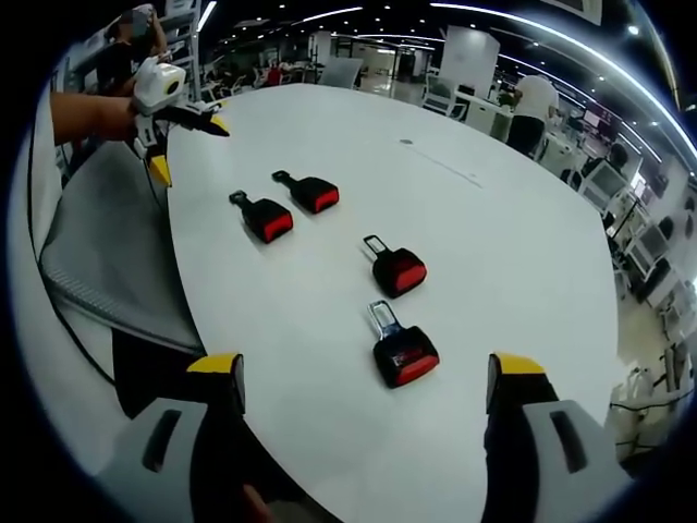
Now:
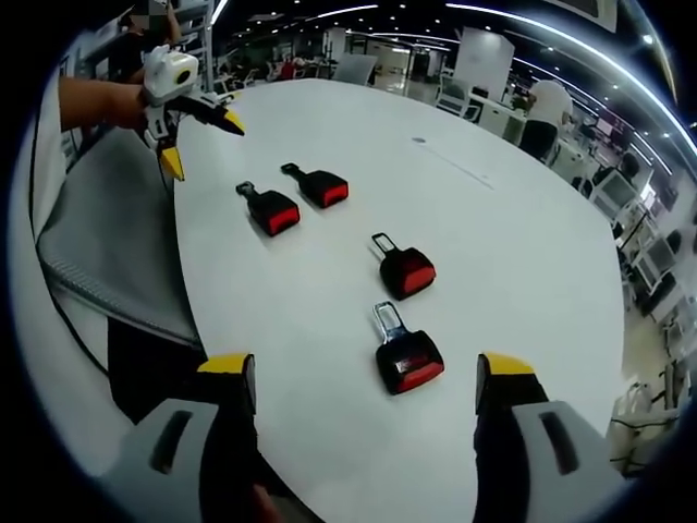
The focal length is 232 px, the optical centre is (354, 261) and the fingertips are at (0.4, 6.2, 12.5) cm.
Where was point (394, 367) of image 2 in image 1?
[391, 361]
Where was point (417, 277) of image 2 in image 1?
[409, 275]
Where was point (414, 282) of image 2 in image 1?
[406, 281]
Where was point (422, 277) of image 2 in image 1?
[413, 275]
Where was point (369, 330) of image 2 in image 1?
[366, 328]
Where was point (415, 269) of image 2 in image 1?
[407, 268]
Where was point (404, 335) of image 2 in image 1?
[399, 331]
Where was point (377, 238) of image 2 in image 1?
[368, 240]
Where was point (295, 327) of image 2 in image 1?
[293, 328]
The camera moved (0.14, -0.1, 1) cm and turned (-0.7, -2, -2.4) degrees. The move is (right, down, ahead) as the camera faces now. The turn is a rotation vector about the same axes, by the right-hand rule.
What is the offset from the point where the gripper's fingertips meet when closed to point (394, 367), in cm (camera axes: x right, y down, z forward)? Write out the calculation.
Same point in image 1: (391, 361)
Lens distortion: small
Corrected for the turn = (391, 361) rotated by (0.7, 2, 2.4) degrees = (395, 360)
Parallax in y = 360 - 367 = -7 px, too small to triangulate
Depth by eye ≈ 17.7 cm
Right of the camera ≈ 3.4 cm
Down from the camera ≈ 8.9 cm
From the fingertips = (right, down, depth) - fingertips = (3.4, 8.9, 17.7) - (0.4, 6.2, 12.5) = (3.0, 2.7, 5.2) cm
Between the fingers? no
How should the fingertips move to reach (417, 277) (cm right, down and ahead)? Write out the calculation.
Same point in image 1: (409, 275)
Lens distortion: small
Corrected for the turn = (409, 275) rotated by (0.7, 2, 2.4) degrees = (417, 275)
Parallax in y = 275 - 277 = -2 px, too small to triangulate
Depth by eye ≈ 24.1 cm
Right of the camera ≈ 6.8 cm
Down from the camera ≈ 1.7 cm
From the fingertips = (right, down, depth) - fingertips = (6.8, 1.7, 24.1) - (0.4, 6.2, 12.5) = (6.4, -4.5, 11.6) cm
Between the fingers? no
